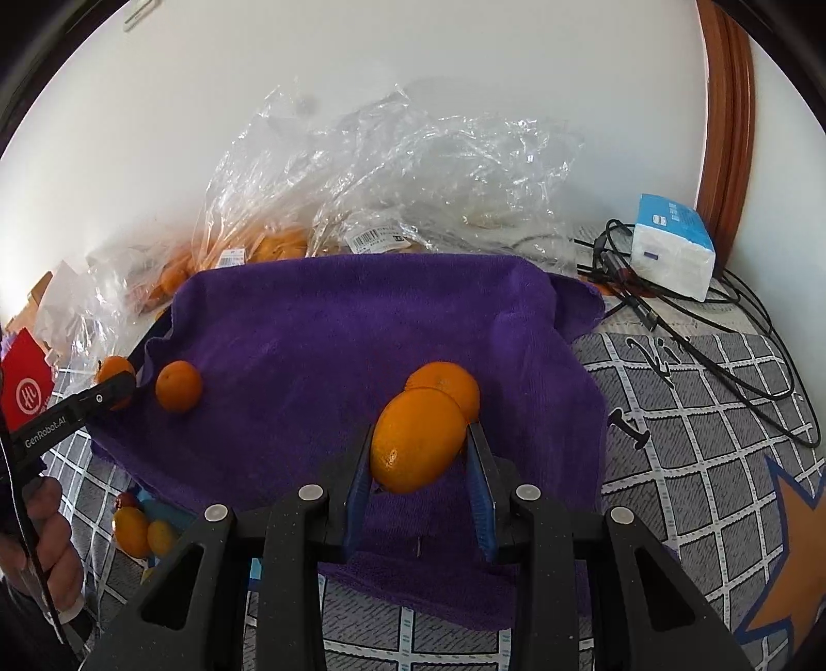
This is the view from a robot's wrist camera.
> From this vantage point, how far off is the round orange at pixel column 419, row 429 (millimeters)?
102 mm
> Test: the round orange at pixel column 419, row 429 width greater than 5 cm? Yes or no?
no
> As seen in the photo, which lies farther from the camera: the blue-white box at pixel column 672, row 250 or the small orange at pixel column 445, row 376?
the blue-white box
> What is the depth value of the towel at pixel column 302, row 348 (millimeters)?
223 mm
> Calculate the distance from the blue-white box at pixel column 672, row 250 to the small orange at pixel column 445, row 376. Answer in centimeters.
24.9 cm
